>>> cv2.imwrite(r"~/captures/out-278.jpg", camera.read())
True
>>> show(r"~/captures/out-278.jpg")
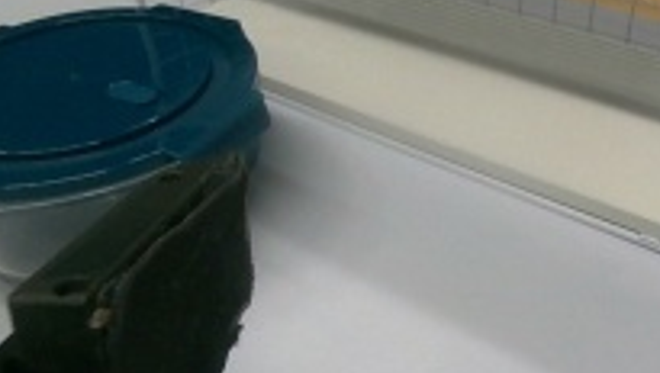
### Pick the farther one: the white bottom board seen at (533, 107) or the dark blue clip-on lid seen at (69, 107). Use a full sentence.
Between the white bottom board seen at (533, 107) and the dark blue clip-on lid seen at (69, 107), the greater distance from the camera belongs to the white bottom board.

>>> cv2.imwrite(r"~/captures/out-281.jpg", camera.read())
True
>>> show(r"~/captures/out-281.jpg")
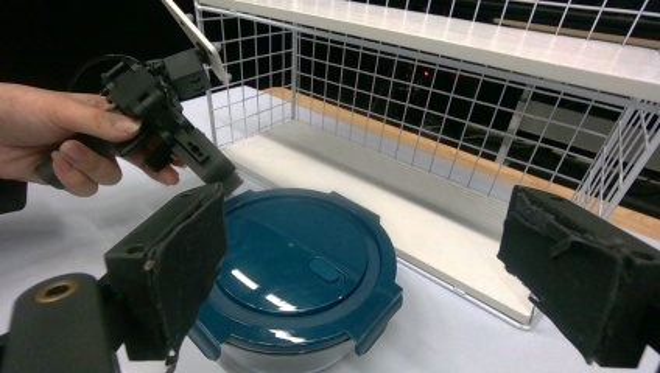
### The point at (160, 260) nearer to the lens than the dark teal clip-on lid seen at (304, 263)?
Yes.

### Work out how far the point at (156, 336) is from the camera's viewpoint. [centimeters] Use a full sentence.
As far as I can tell, the point at (156, 336) is 6.6 centimeters from the camera.

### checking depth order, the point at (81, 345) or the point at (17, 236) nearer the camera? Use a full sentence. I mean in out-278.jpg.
Comparing the point at (81, 345) with the point at (17, 236), the nearer to the camera is the point at (81, 345).

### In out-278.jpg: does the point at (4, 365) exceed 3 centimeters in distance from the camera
Yes.

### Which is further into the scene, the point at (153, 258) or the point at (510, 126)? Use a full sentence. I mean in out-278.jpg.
Checking the point at (153, 258) against the point at (510, 126), the farther from the camera turns out to be the point at (510, 126).

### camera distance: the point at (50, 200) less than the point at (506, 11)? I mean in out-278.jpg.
Yes.

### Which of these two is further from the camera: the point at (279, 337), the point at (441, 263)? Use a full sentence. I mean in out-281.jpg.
From the camera's viewpoint, the farther of the point at (279, 337) and the point at (441, 263) is the point at (441, 263).

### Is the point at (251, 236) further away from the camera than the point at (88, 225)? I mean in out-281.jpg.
No.

